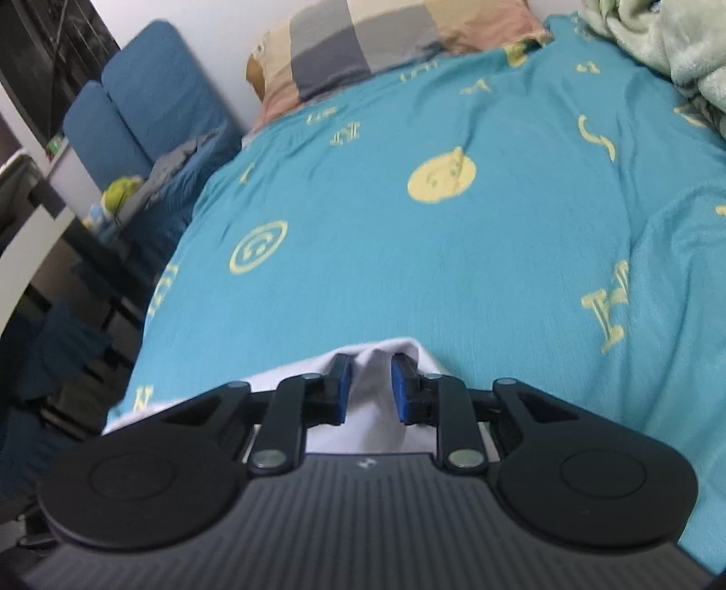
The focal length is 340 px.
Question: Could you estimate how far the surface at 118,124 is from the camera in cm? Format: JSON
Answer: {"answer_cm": 92.5}

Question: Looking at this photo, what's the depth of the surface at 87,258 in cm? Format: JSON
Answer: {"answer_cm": 58.5}

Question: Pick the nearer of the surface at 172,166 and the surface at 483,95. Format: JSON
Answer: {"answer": "surface at 483,95"}

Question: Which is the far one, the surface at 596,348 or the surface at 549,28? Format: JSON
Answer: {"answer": "surface at 549,28"}

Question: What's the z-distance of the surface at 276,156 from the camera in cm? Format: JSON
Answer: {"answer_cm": 51.9}

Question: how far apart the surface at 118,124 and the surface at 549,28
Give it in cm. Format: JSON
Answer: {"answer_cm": 143.2}

